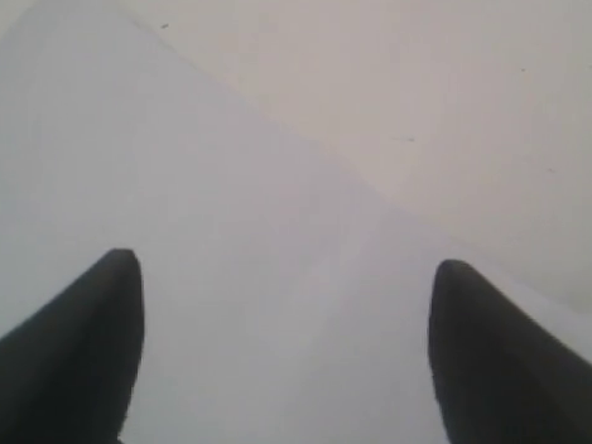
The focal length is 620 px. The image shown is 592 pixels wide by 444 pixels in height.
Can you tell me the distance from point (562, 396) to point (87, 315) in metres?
0.065

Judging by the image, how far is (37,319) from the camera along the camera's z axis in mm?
92

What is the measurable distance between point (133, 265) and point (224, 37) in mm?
129

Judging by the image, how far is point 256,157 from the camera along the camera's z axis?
0.205 metres

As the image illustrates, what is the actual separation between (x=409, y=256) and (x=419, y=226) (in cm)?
1.0

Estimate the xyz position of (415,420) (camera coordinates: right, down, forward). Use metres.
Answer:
(0.033, 0.054, 0.177)

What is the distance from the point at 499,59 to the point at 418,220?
2.54 inches

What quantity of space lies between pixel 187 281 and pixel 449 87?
107mm

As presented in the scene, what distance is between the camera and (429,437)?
175mm

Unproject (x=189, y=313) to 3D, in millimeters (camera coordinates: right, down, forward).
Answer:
(-32, 27, 189)

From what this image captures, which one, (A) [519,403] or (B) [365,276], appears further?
(B) [365,276]

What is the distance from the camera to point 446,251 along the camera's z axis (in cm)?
19.1

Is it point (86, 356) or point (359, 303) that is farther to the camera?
point (359, 303)

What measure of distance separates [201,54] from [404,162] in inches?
3.17

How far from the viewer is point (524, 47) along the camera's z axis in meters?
0.210

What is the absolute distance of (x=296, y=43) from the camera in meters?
0.215

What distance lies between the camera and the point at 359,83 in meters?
0.210

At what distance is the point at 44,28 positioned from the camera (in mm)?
221

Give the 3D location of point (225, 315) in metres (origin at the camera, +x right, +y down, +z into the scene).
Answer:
(-0.021, 0.028, 0.189)

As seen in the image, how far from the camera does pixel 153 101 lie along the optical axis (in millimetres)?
211

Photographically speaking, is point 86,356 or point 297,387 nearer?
point 86,356
